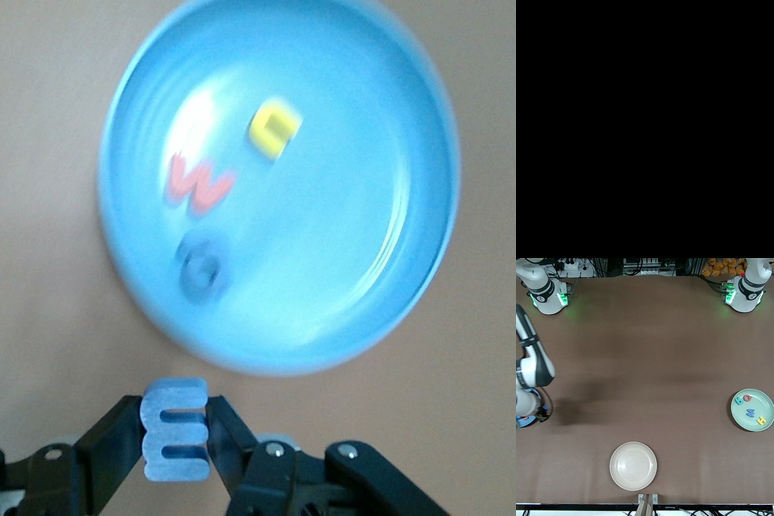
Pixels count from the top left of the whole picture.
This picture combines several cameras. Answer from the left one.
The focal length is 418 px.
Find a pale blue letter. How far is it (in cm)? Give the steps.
Location: (176, 431)
Opposite edges: (172, 378), (176, 481)
Size in the image = sqrt((176 - 172)^2 + (481 - 378)^2) = 103 px
Physical size ≈ 3.7 cm
Depth = focal length * physical size / size in the image = 418 * 3.7 / 103 = 15.0 cm
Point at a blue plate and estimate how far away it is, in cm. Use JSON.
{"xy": [286, 183], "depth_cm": 23.0}
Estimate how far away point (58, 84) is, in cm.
20.3
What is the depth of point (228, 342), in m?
0.21
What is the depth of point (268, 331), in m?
0.23
